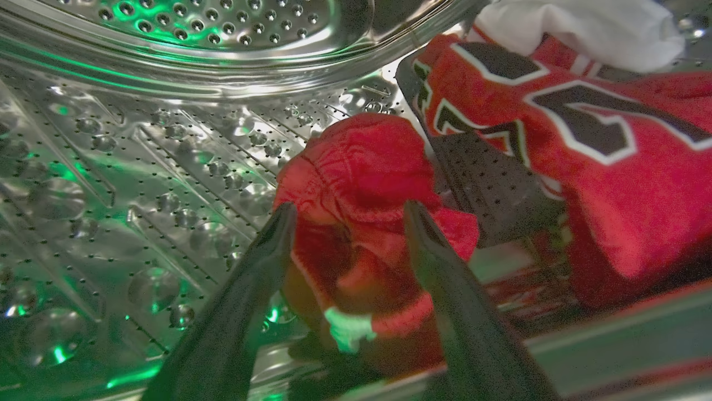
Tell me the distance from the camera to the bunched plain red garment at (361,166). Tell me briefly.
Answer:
About 13.1 cm from the camera.
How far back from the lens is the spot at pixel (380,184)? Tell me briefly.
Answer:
Around 13.2 cm.
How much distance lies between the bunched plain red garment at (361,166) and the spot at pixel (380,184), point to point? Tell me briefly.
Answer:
About 1.2 cm, straight-line.
